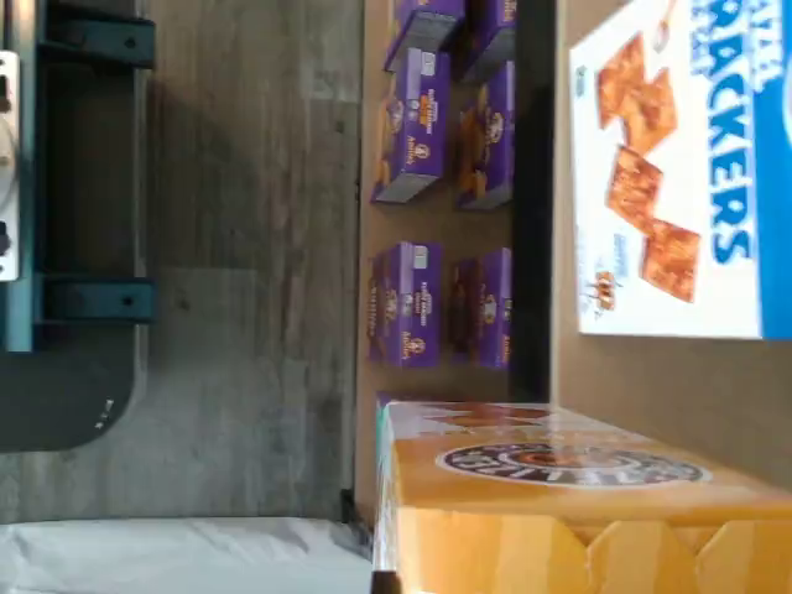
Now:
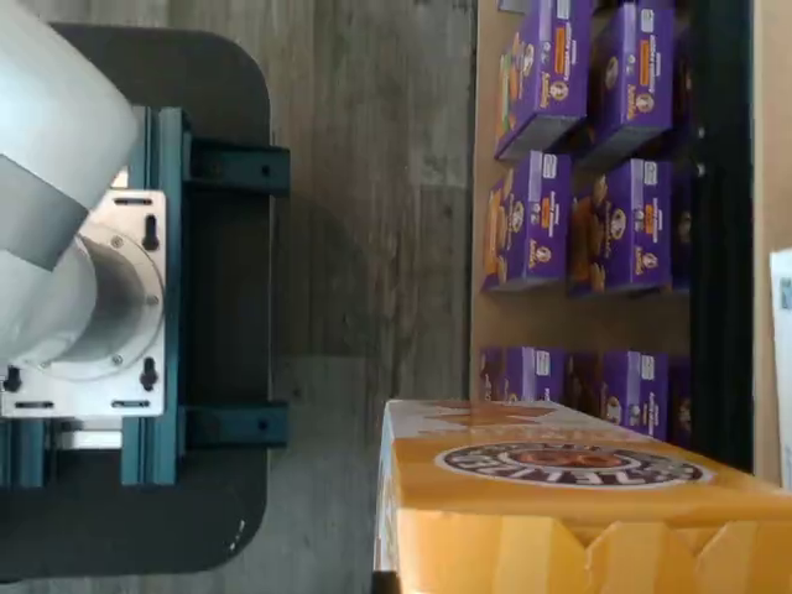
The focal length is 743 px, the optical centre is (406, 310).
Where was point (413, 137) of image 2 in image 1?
[305, 50]
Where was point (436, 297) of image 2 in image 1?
[327, 212]
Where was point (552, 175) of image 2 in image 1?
[431, 73]
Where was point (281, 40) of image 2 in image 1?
out of view
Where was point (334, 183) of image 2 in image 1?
[222, 93]
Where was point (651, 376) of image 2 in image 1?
hidden
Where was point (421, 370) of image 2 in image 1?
[312, 284]
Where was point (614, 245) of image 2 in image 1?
[492, 148]
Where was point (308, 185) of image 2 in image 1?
[195, 93]
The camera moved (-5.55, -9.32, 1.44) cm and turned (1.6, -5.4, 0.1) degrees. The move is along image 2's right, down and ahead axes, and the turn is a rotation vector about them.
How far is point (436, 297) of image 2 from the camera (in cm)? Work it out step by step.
Same point in image 1: (327, 212)
Lens distortion: small
Without the rotation = (327, 212) rotated by (-1.6, 5.4, -0.1) degrees = (397, 234)
Parallax in y = 234 − 297 = -63 px
Pixels from centre = 234 − 310 = -76 px
Depth = (focal length × move down − pixels from centre × move ahead) / parallax = (743 × (-9.32) − (-76) × 1.44) / (-63) = (-6924.76 − (-109.44)) / (-63) = -6815.32 / (-63) = 108.2 cm
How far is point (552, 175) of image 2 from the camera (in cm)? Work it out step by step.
Same point in image 1: (431, 73)
Lens distortion: small
Without the rotation = (431, 73) rotated by (-1.6, 5.4, -0.1) degrees = (501, 94)
Parallax in y = 94 − 175 = -81 px
Pixels from centre = 94 − 310 = -216 px
Depth = (focal length × move down − pixels from centre × move ahead) / parallax = (743 × (-9.32) − (-216) × 1.44) / (-81) = (-6924.76 − (-311.04)) / (-81) = -6613.72 / (-81) = 81.7 cm
